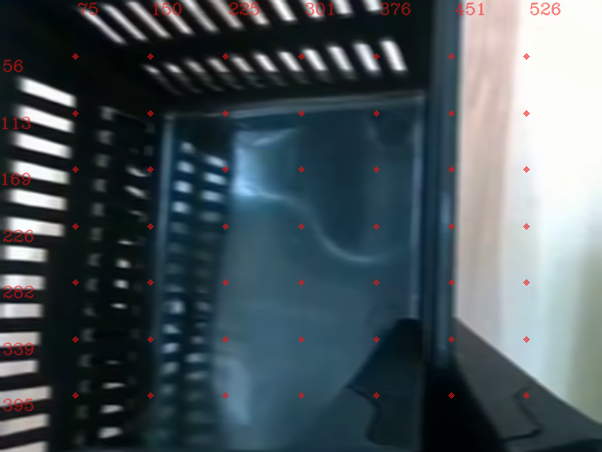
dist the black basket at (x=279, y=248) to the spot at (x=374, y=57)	6 centimeters.
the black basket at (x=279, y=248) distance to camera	16 centimeters.
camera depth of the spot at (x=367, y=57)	15 centimeters.
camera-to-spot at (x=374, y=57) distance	15 centimeters.
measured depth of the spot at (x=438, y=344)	8 centimeters.
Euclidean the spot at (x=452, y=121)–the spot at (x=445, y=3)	2 centimeters.
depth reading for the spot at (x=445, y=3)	9 centimeters.
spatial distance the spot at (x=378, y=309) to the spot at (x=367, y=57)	7 centimeters.
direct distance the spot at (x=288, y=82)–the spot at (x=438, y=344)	11 centimeters.
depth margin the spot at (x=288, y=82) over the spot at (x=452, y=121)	8 centimeters.
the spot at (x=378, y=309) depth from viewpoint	15 centimeters.
